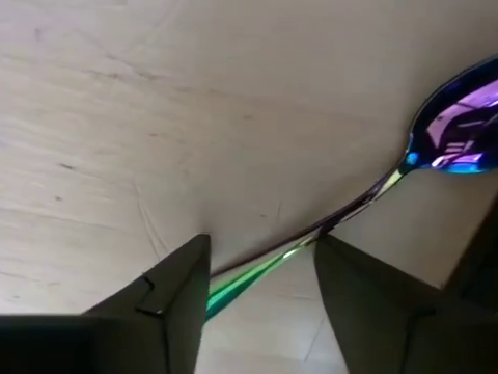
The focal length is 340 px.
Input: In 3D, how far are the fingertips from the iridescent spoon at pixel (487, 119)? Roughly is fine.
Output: That's about 0.07 meters.
